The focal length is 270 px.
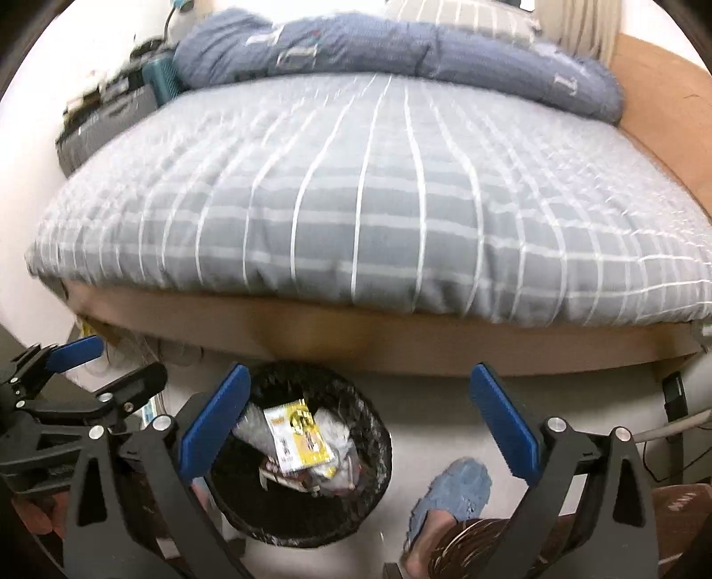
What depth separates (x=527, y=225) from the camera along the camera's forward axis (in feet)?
0.69

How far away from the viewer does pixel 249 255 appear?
0.21m

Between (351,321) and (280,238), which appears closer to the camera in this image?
(280,238)

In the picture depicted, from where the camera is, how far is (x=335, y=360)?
37.8 centimetres

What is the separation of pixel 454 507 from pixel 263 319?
507mm

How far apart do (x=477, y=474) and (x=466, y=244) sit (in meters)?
0.52

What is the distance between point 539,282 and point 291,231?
0.21m

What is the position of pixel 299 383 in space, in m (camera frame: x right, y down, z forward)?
(-0.100, 0.147, 0.406)

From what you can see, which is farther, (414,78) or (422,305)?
(414,78)

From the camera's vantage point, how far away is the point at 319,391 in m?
0.40

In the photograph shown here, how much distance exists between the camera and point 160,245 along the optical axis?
0.22 m

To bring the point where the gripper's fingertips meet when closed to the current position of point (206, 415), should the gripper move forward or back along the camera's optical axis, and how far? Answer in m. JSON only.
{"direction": "back", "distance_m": 0.059}

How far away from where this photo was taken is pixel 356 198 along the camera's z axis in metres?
0.21

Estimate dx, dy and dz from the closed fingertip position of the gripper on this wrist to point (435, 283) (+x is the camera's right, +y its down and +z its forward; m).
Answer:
(0.055, -0.042, 0.076)

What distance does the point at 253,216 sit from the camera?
21.3 cm

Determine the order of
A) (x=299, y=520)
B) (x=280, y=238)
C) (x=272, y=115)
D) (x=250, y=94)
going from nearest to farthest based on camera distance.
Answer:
(x=280, y=238), (x=299, y=520), (x=272, y=115), (x=250, y=94)

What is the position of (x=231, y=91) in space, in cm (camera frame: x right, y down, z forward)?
(-44.1, -66.7, 66.0)

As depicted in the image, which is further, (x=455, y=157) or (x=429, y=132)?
(x=429, y=132)

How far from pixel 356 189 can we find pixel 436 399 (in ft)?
1.77

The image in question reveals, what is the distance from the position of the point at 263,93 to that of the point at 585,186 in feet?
2.42

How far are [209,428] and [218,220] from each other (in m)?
0.19

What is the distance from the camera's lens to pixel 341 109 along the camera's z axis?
0.38 meters

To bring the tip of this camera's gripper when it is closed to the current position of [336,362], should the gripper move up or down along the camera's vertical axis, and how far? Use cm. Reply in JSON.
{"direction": "down", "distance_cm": 6.7}

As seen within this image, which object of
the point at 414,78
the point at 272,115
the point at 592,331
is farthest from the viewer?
the point at 414,78

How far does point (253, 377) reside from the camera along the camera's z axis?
39.0 centimetres

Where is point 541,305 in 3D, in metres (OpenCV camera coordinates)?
(0.160, 0.014, 0.208)

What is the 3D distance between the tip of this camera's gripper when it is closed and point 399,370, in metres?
0.28
